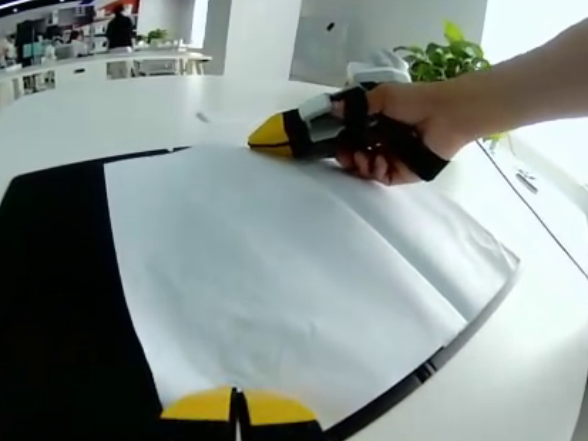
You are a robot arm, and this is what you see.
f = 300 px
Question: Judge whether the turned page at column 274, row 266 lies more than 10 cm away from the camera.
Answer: yes

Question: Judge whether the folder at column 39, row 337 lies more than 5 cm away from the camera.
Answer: yes

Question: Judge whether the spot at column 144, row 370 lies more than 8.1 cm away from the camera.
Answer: yes

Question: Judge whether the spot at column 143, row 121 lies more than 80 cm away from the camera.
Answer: no

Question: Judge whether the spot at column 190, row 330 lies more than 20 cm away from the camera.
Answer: no

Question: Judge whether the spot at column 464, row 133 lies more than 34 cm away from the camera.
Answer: no

